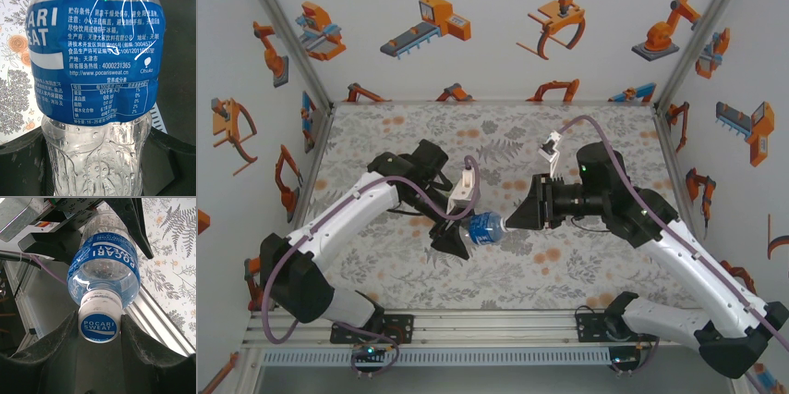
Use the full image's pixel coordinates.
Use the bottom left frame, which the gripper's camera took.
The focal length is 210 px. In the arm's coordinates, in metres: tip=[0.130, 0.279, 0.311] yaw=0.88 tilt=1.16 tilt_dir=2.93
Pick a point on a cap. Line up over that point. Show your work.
Cap: pixel (98, 325)
Spot straight below the gripper: (100, 316)
Offset right in the image ≈ 0.008 m
Offset up in the image ≈ -0.005 m
Image right, in the arm's axes = (cos(yaw), sin(yaw)) = (cos(0.88), sin(0.88)) = (0.637, 0.771)
Image up, in the arm's axes = (-sin(yaw), cos(yaw)) = (-0.771, 0.637)
Move = offset right · image right + offset up · image up = 0.008 · (0.637, 0.771) + (-0.005) · (-0.771, 0.637) = (0.009, 0.003) m
New position = tip + move = (0.130, 0.279) + (0.009, 0.003) = (0.139, 0.282) m
Distance to move = √(0.009² + 0.003²) = 0.009 m
Lined up to begin with (within 0.02 m)? 0.009 < 0.02, so yes
